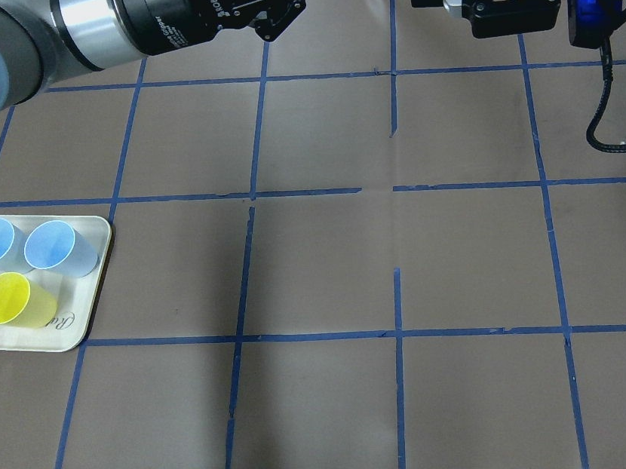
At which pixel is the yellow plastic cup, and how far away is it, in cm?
(7, 298), 80.7 cm
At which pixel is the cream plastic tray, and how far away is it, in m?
(17, 283), 0.789 m
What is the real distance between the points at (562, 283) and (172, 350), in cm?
60.0
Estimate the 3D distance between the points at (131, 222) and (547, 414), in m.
0.716
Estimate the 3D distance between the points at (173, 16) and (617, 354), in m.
0.707
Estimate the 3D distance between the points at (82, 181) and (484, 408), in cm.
76.4
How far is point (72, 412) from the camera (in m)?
0.766
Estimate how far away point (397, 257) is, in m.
0.834
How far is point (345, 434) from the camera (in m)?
0.732
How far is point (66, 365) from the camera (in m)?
0.796
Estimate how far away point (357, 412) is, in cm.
74.1
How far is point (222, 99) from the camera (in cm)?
98.4
